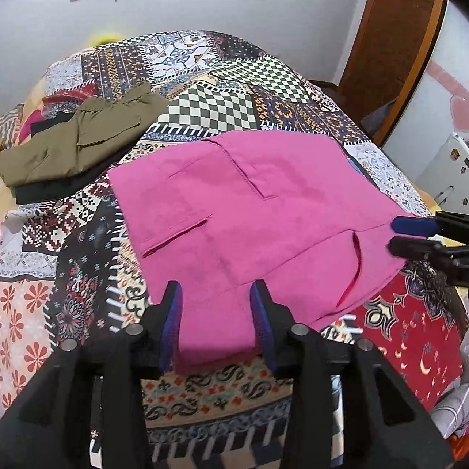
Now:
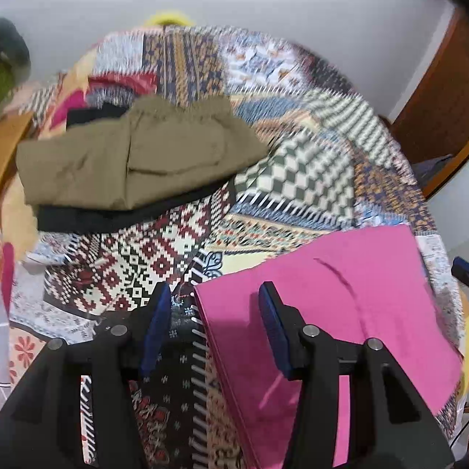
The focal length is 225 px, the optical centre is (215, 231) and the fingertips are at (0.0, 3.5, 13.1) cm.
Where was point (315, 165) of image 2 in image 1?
[209, 101]
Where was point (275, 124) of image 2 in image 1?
[180, 87]
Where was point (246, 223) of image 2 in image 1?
[153, 145]
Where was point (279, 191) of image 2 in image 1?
[177, 121]
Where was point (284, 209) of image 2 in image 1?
[183, 132]
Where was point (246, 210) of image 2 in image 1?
[151, 136]
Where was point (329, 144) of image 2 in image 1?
[227, 88]
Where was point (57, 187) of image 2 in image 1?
[28, 171]
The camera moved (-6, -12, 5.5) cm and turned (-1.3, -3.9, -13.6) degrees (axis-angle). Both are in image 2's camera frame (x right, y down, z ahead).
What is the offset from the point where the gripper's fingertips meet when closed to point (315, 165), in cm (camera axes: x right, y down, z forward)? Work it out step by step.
Same point in image 1: (209, 101)
Lens distortion: too large to triangulate
Depth ≈ 23.7 cm
Right of the camera ≈ 11.7 cm
Down from the camera ≈ -7.7 cm
From the fingertips = (right, down, depth) − fingertips = (11.7, -7.7, 23.7) − (0.0, 3.5, 13.1) = (11.7, -11.2, 10.6) cm
Between the fingers? no
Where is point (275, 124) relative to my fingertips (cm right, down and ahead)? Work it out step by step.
Same point in image 1: (180, 87)
Lens distortion: too large to triangulate
Depth ≈ 27.8 cm
Right of the camera ≈ 8.3 cm
Down from the camera ≈ -14.8 cm
From the fingertips = (right, down, depth) − fingertips = (8.3, -14.8, 27.8) − (0.0, 3.5, 13.1) = (8.3, -18.3, 14.7) cm
Between the fingers? no
